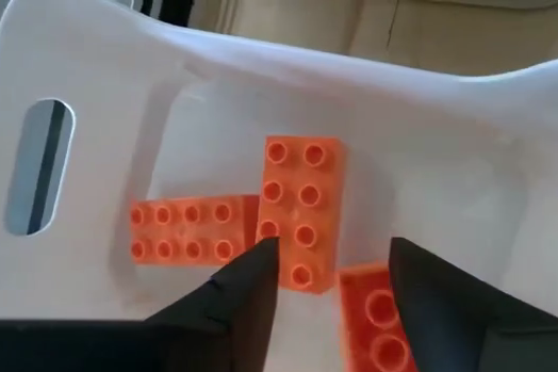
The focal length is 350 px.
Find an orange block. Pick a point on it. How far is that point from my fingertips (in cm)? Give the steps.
Where the fingertips would meet: pixel (340, 255), depth ≈ 11.0 cm
Orange block: pixel (193, 230), depth ≈ 15.5 cm
Forward = object depth − fingertip depth = 15.5 − 11.0 = 4.5 cm
Right of the fingertips ≈ -6.2 cm
Down from the fingertips ≈ -0.3 cm
Total distance = √(forward² + right² + down²) = √(4.5² + (-6.2)² + (-0.3)²) = 7.7 cm
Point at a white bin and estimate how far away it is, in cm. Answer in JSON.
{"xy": [498, 159], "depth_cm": 13.6}
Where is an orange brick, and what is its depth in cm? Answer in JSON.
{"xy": [377, 355], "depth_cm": 12.3}
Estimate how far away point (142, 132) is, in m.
0.177
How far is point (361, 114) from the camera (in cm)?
15.3
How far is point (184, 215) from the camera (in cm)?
15.4
